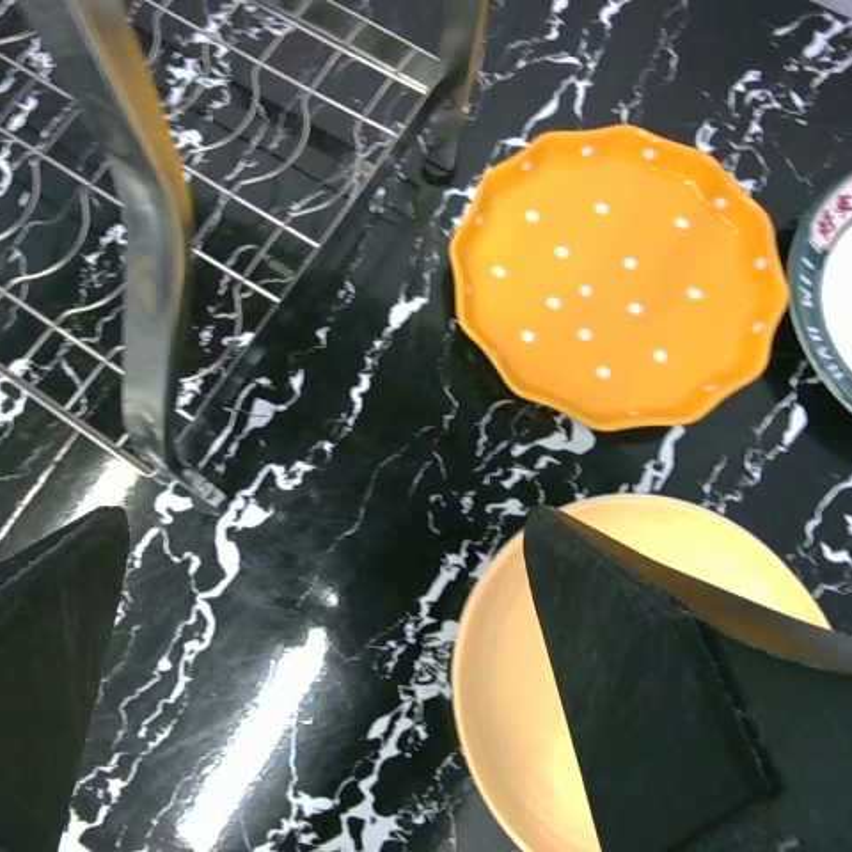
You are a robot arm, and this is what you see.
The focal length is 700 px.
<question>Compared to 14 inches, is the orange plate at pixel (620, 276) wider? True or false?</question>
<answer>false</answer>
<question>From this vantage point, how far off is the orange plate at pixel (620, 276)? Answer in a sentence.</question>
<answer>The depth of the orange plate at pixel (620, 276) is 16.7 inches.</answer>
